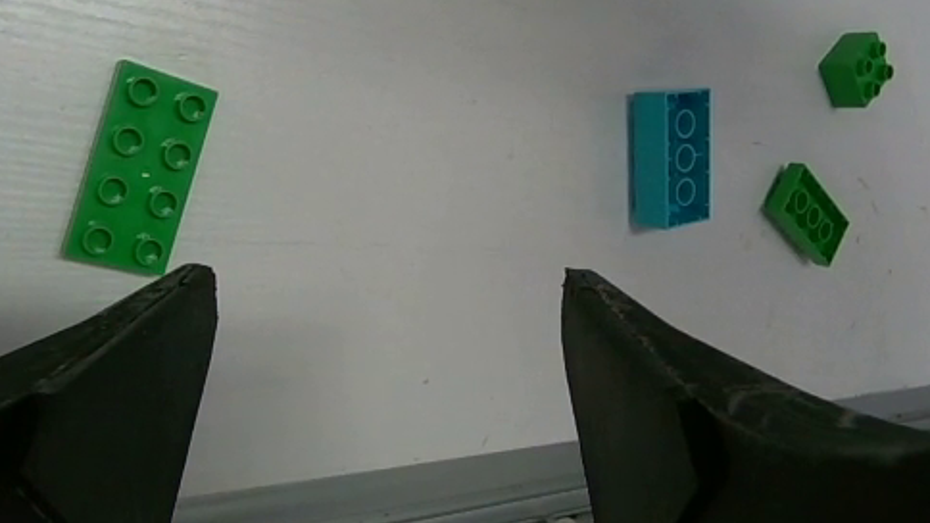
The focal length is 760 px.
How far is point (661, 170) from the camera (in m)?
0.346
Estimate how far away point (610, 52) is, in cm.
34.9
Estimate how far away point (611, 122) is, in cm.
35.3
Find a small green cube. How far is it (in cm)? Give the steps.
Position in the image: (856, 72)
Edges: (844, 34), (867, 104)
Size in the image = sqrt((867 - 844)**2 + (104 - 34)**2) = 74 px
True size ~ 4.3 cm
Distance = focal length * true size / size in the image = 760 * 4.3 / 74 = 44.2 cm
